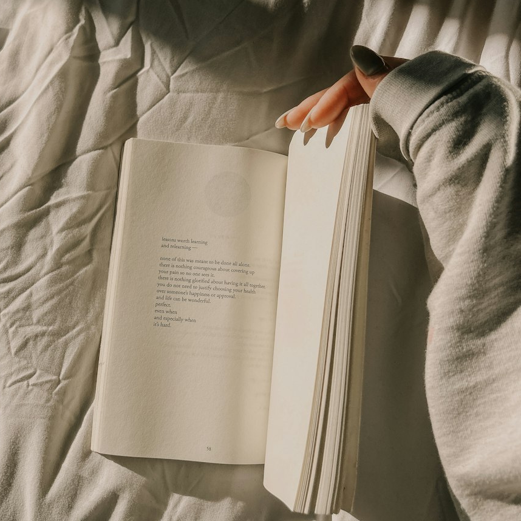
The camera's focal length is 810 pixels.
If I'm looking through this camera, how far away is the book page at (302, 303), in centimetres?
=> around 48.9 centimeters
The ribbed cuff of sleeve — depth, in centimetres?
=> around 46.5 centimeters
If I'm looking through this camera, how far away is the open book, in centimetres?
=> around 51.8 centimeters
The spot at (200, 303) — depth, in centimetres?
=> around 51.7 centimeters
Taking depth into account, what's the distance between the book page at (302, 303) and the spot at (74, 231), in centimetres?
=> around 15.9 centimeters
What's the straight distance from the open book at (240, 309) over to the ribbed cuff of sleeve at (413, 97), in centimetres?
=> around 17.0 centimeters
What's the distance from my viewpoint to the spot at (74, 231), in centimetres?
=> around 53.5 centimeters
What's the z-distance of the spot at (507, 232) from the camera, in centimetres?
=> around 44.9 centimeters
